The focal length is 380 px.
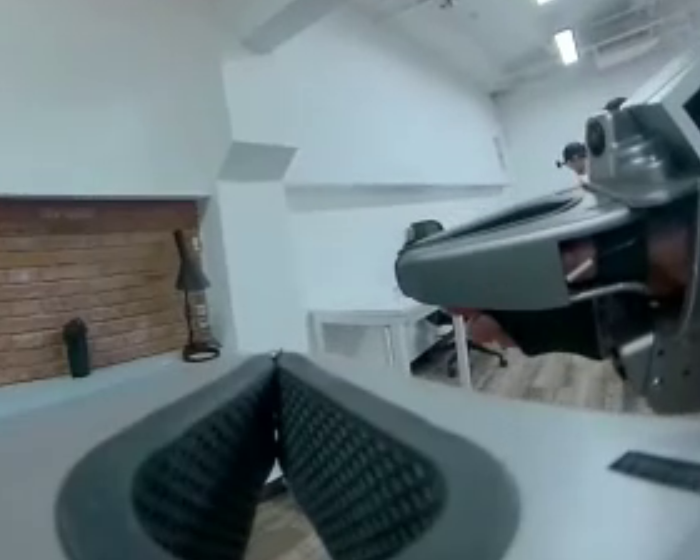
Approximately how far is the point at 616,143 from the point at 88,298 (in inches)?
60.28

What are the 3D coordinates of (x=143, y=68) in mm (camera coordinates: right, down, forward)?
(-834, -837, 1219)

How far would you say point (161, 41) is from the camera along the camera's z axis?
49.97 inches

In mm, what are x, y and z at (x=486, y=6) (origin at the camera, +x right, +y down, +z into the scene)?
(1391, -2390, 2877)

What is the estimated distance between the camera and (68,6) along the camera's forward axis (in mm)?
924

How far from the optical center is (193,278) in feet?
4.41

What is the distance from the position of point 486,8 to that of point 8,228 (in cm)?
394.9

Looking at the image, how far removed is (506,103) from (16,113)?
581.6 cm

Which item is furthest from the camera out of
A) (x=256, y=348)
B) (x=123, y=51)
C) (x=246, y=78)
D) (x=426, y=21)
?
(x=426, y=21)

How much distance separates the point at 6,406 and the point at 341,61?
260.3cm

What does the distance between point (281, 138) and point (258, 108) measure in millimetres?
170

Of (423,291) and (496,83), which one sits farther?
(496,83)

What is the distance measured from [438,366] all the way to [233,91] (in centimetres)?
255.5

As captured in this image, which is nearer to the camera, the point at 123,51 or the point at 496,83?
the point at 123,51

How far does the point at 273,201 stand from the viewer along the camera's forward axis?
173.0 cm

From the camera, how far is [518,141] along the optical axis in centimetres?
514.7

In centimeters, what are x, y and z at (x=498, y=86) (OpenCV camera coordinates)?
(223.9, -260.7, 489.0)

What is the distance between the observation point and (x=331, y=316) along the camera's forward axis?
2.03 m

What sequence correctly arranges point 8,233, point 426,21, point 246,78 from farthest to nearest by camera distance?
point 426,21 > point 246,78 > point 8,233

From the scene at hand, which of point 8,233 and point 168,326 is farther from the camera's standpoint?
point 168,326

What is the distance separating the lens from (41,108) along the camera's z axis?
92.2 cm

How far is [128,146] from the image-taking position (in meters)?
1.20

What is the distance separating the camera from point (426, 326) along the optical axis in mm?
3328
